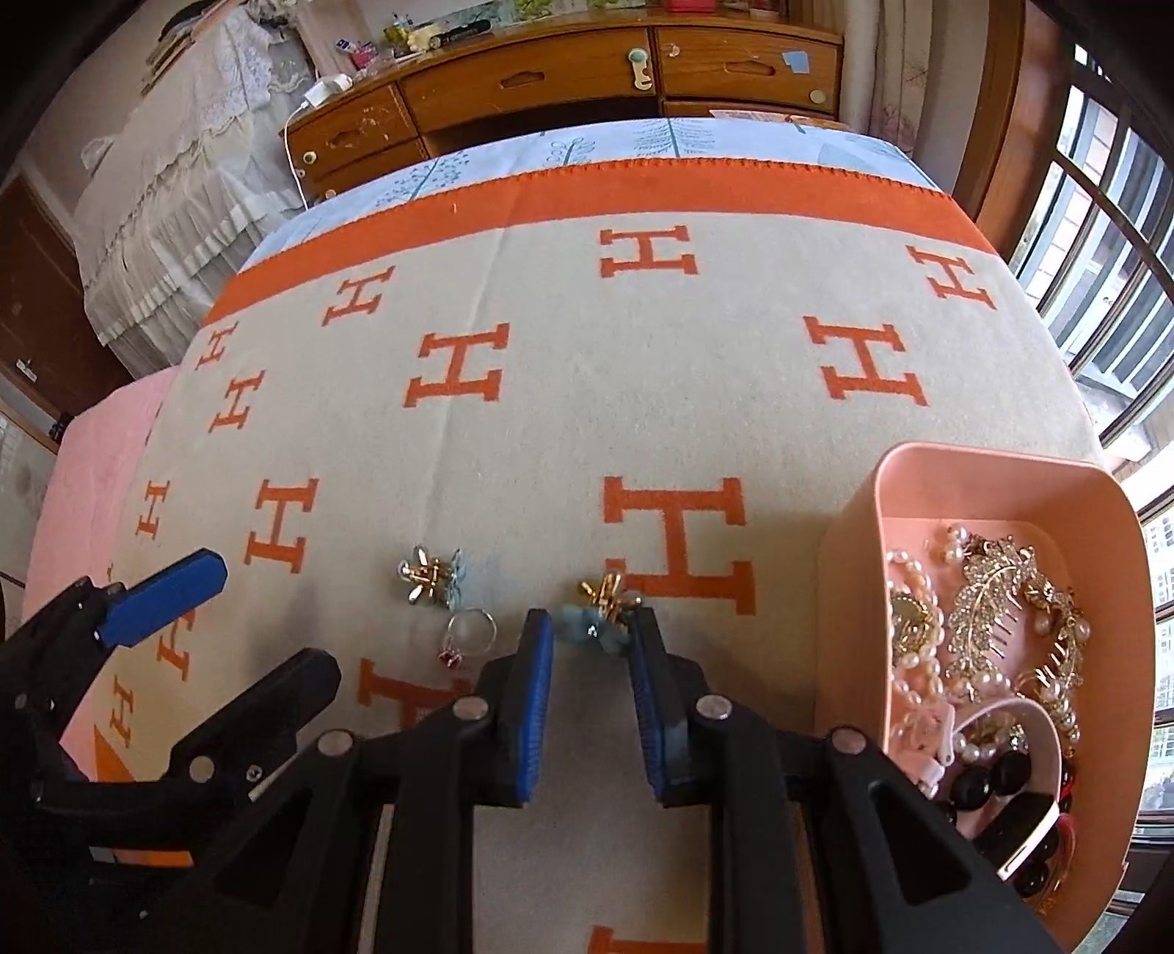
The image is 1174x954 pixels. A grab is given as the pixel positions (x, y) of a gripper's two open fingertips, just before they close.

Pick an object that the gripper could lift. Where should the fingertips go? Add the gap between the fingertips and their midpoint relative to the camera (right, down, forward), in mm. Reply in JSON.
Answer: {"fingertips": [[411, 638], [463, 529]], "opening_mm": 41, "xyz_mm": [-51, 26, 142]}

